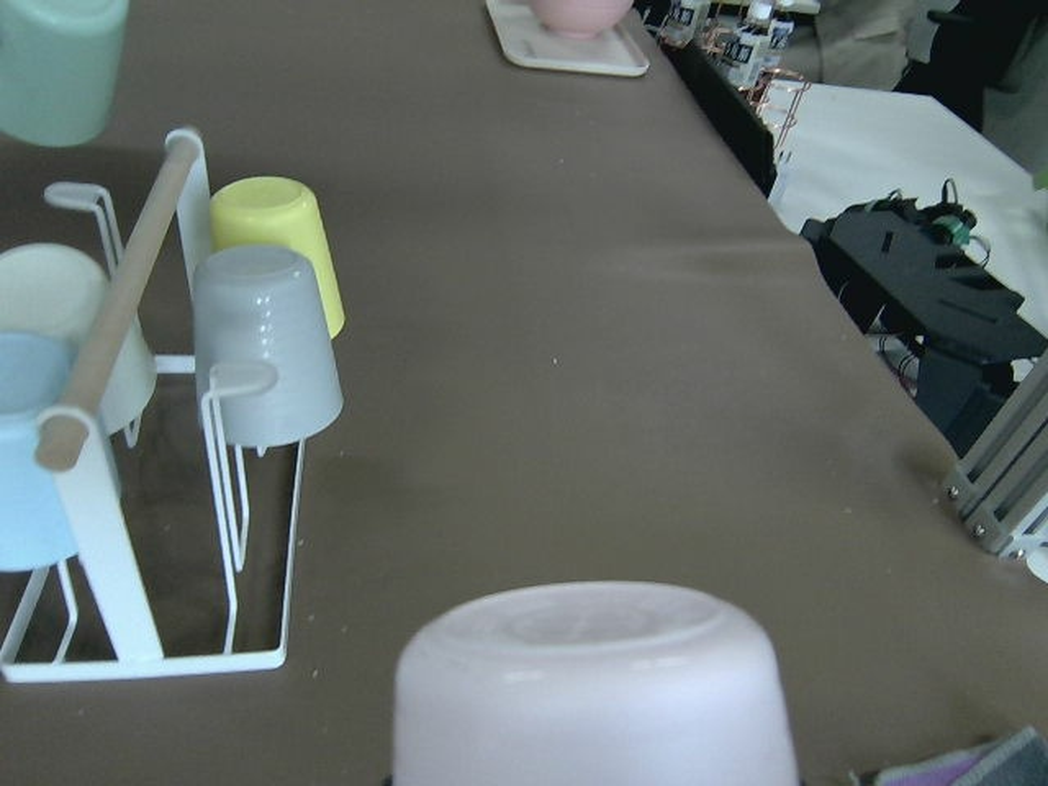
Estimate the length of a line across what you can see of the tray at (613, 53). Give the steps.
True size ≈ 22.1 cm
Opposite edges: (497, 31), (635, 45)
Apparent size = sqrt((635 - 497)^2 + (45 - 31)^2) = 139 px
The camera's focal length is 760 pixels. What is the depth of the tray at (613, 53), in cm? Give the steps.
Distance from the camera = focal length * true size / apparent size = 760 * 22.1 / 139 = 120.8 cm
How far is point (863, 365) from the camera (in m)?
0.657
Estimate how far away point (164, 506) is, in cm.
45.0
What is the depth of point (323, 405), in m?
0.392
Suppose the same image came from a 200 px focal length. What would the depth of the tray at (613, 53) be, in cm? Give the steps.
Distance from the camera = focal length * true size / apparent size = 200 * 22.1 / 139 = 31.8 cm
